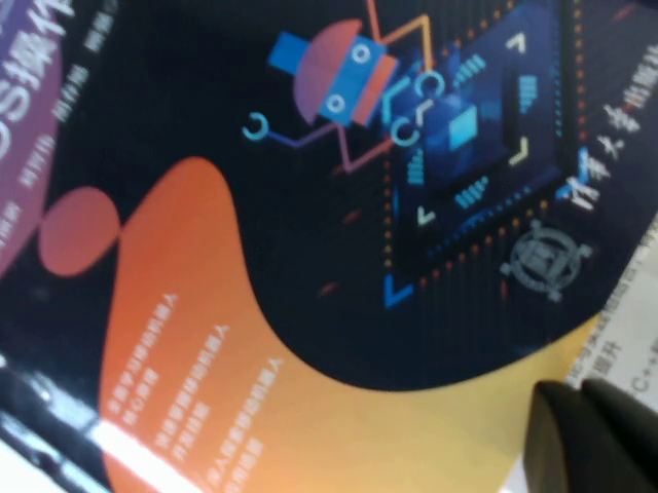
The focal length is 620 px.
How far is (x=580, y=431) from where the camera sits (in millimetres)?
94

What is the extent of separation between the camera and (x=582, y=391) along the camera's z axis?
0.109 m

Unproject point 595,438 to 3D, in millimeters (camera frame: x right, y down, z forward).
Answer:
(39, 26, 92)

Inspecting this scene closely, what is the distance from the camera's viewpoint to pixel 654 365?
0.468 feet

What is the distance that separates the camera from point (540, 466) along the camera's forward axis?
0.110m

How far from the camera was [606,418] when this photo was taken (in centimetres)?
9.9

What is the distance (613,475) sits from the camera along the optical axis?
0.083 m

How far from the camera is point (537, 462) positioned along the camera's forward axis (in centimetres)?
11.1

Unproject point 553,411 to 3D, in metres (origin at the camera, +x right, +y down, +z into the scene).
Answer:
(0.037, 0.025, 0.103)

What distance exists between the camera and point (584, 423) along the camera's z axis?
0.316 ft

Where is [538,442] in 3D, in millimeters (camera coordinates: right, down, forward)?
(37, 32, 111)

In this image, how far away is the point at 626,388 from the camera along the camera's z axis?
144mm
